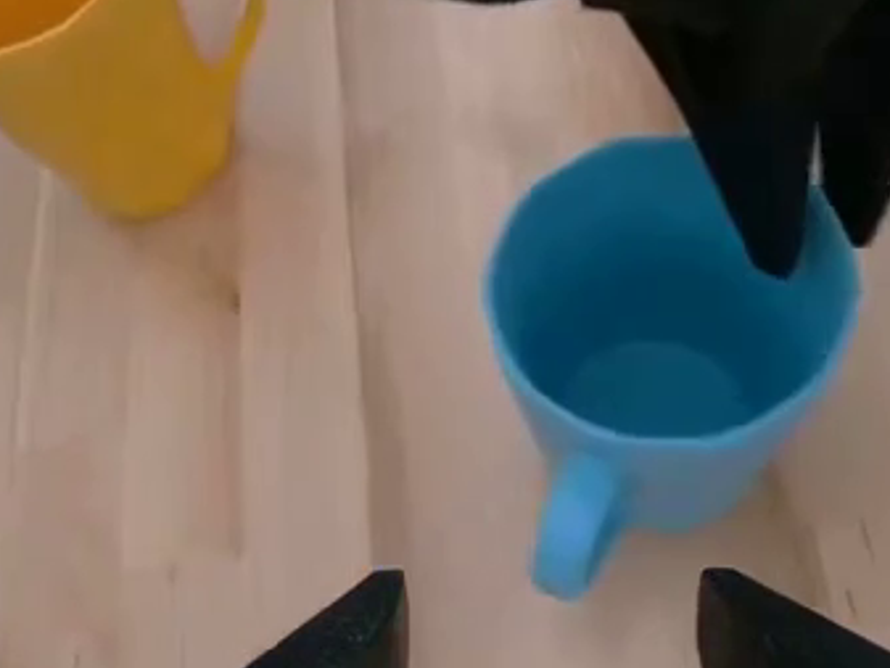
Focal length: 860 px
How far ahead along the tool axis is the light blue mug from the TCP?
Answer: The fingertips would come level with the light blue mug after a forward move of 19.2cm.
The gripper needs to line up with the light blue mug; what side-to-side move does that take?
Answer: The side-to-side move that centers the gripper on the light blue mug is 5.3cm right.
